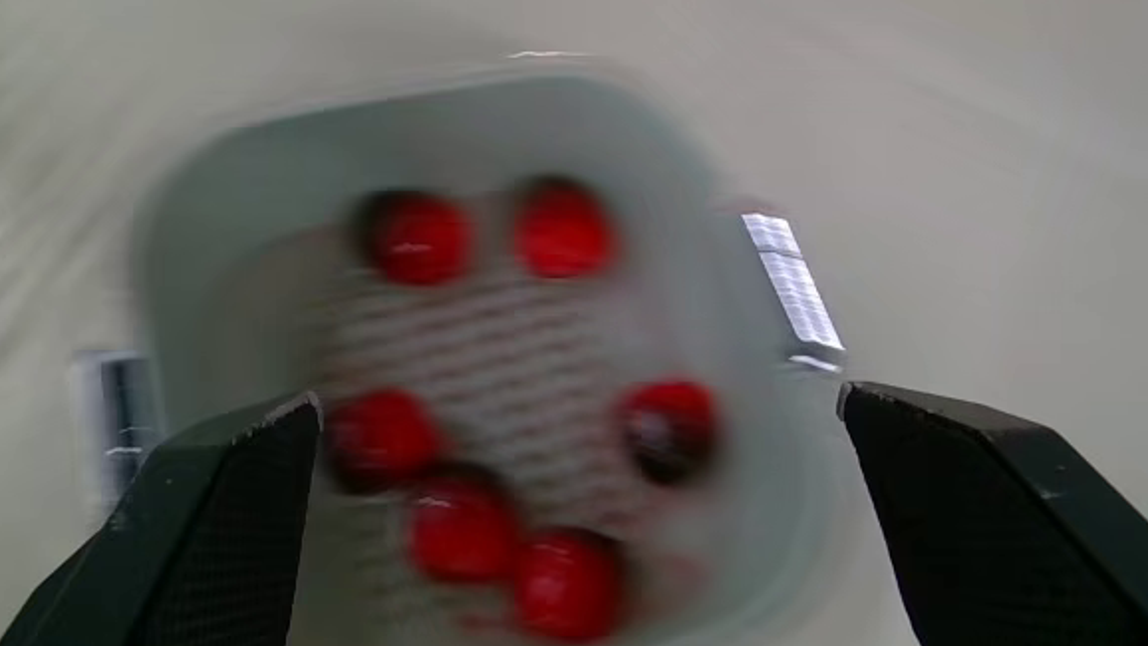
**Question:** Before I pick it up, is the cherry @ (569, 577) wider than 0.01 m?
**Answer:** yes

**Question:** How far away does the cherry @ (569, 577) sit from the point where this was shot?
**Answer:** 0.198 m

